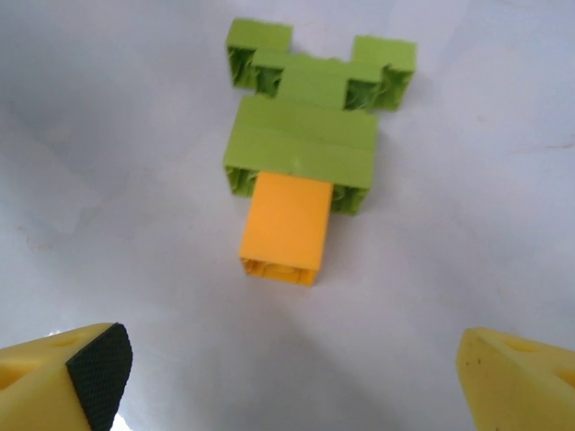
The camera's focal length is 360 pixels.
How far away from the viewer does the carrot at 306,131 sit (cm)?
16.1
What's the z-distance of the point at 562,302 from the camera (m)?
0.164
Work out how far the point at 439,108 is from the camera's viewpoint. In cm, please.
20.6
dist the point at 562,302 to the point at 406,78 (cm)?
12.9
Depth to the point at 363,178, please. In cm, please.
15.2
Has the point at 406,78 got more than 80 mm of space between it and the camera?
Yes
